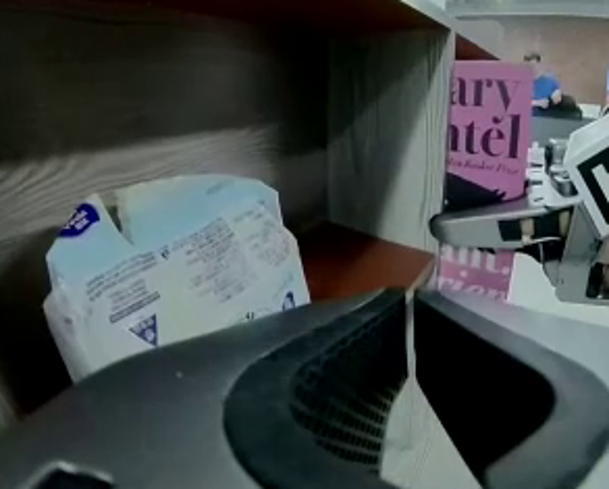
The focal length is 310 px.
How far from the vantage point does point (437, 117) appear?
230 millimetres

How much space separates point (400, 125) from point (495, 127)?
0.282 feet

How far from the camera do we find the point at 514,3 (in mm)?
2728

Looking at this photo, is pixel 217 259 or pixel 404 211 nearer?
pixel 217 259

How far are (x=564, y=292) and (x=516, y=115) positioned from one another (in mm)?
162

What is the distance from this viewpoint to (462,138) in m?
0.23

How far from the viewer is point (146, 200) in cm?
17.4

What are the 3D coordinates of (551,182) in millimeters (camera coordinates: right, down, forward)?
(198, -40, 201)

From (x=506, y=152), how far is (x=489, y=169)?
2.1 centimetres

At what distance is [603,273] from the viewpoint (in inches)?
7.61

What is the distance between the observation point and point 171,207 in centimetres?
17.6

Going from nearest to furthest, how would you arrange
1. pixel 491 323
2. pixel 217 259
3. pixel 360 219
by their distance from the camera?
1. pixel 491 323
2. pixel 217 259
3. pixel 360 219

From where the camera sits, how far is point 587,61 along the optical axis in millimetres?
2490

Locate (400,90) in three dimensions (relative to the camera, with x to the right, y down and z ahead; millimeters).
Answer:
(78, -131, 241)

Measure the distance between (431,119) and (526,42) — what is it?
4.60 meters

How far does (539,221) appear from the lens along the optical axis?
19.9cm

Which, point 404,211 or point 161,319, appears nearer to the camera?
point 161,319
